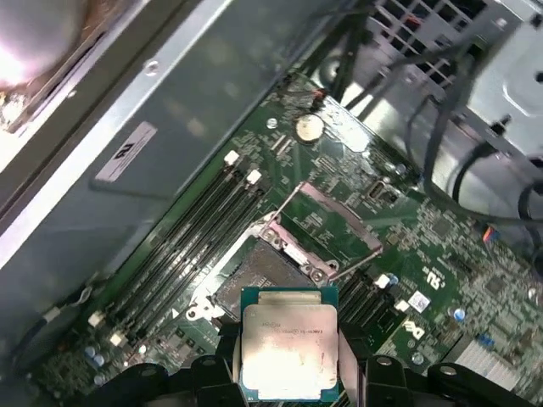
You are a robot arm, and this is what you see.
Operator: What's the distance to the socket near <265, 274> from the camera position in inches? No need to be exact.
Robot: 10 in
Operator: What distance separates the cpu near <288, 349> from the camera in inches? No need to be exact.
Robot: 6 in
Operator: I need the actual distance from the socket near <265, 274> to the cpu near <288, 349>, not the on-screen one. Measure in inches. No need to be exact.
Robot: 4 in
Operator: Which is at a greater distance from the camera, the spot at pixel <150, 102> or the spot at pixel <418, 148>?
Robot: the spot at pixel <418, 148>
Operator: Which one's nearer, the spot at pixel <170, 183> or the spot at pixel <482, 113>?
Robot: the spot at pixel <482, 113>
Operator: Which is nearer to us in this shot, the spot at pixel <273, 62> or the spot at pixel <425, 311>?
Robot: the spot at pixel <273, 62>
